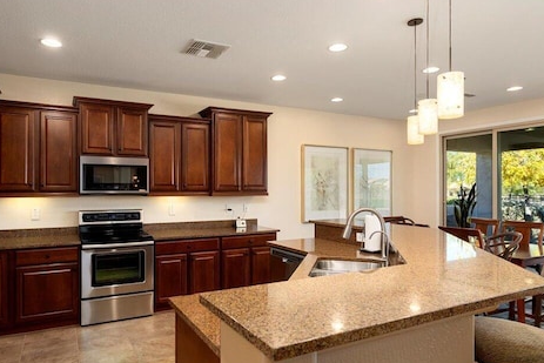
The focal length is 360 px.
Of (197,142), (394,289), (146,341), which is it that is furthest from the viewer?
(197,142)

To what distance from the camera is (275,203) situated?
215 inches

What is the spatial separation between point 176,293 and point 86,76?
2624 millimetres

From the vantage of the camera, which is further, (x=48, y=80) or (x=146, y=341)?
(x=48, y=80)

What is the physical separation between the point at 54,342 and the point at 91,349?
42 centimetres

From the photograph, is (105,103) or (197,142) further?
(197,142)

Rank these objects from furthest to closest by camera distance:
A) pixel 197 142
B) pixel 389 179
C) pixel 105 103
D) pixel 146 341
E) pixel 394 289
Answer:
pixel 389 179
pixel 197 142
pixel 105 103
pixel 146 341
pixel 394 289

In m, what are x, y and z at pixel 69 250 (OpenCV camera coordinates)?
(-2.05, 0.70, 3.44)

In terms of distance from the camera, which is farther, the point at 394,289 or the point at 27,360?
the point at 27,360

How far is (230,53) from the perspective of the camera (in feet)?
11.2

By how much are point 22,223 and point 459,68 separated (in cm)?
499

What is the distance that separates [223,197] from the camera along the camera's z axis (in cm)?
502

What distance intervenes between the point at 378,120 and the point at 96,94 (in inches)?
183

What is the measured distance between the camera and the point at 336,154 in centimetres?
610

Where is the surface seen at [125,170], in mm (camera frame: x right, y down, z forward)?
(-1678, -120, 3971)

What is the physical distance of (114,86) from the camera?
4248mm

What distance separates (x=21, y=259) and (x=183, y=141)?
2.16 m

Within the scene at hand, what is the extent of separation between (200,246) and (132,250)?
0.80m

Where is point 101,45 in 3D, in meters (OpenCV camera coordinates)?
(-1.49, -1.19, 3.06)

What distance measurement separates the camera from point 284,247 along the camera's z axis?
326 centimetres

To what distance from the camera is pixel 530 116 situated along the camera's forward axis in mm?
5625

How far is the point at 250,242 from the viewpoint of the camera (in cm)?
456

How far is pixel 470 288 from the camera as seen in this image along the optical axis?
4.03 feet
